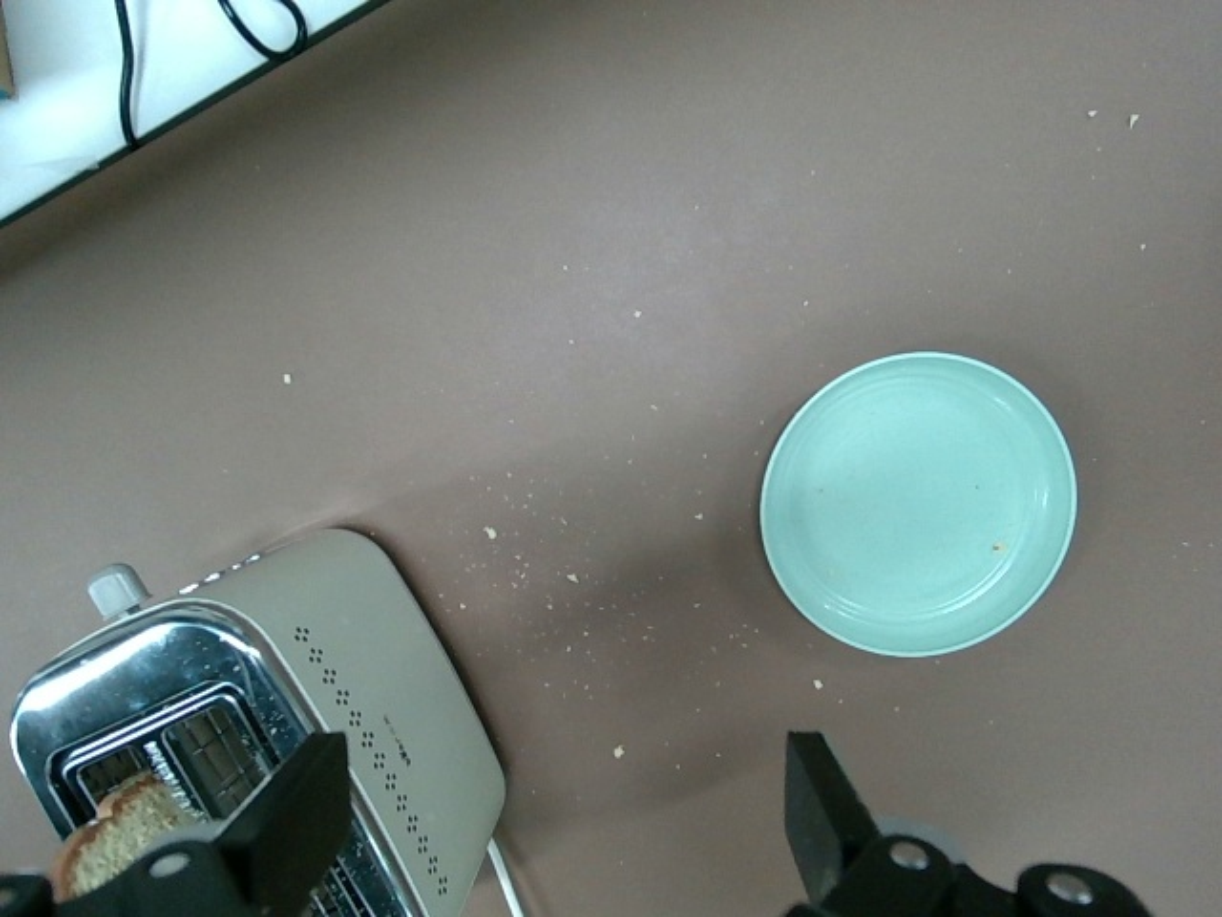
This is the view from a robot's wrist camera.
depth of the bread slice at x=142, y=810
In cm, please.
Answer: 36.1 centimetres
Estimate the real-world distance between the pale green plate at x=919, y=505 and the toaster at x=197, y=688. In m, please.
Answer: 0.430 metres
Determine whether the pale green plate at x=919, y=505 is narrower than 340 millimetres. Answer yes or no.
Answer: yes
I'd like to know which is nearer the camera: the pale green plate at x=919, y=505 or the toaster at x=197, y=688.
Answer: the toaster
